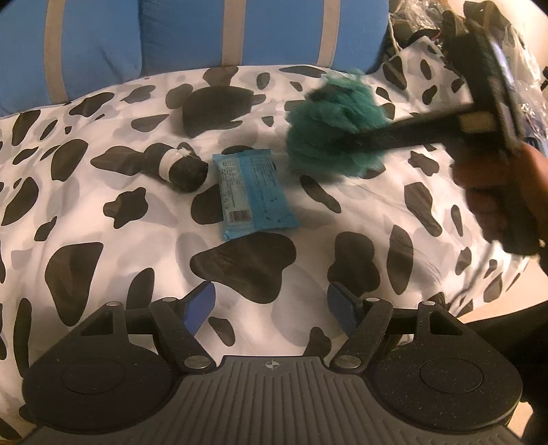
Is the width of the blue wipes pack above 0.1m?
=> no
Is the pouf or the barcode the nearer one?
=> pouf
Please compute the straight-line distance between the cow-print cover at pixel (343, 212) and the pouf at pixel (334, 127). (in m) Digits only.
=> 0.110
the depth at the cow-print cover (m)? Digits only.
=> 0.303
